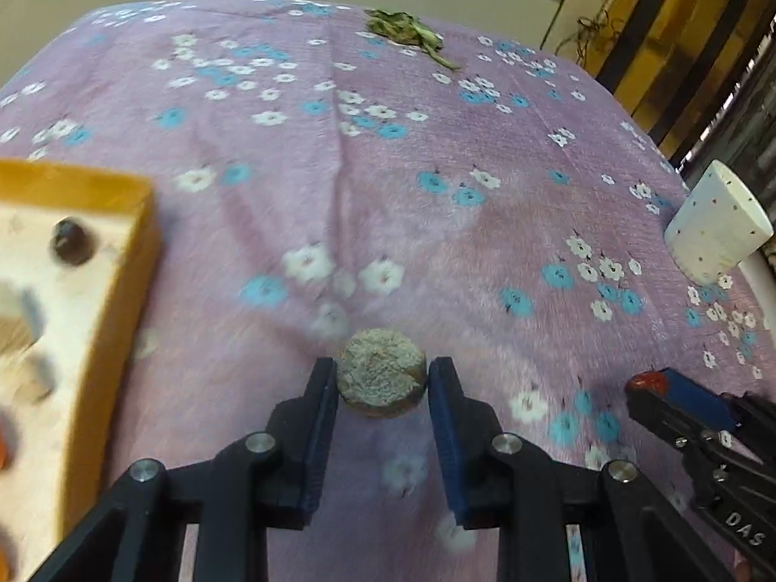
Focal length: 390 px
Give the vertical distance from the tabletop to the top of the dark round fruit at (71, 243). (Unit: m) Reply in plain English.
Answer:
Its top is 0.022 m up.
